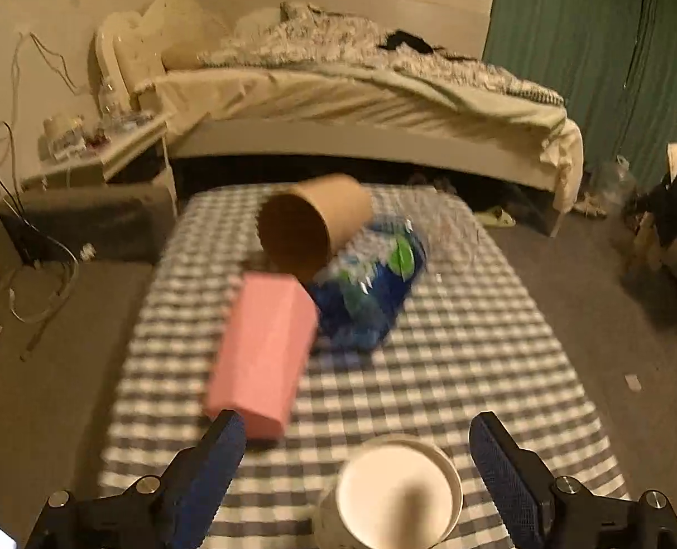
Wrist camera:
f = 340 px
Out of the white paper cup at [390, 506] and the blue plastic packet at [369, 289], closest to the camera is the white paper cup.
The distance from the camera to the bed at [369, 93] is 118.7 cm.
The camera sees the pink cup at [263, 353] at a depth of 19.6 cm.
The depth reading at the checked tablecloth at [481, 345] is 28.1 cm.
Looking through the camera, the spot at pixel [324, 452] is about 20.1 cm away.
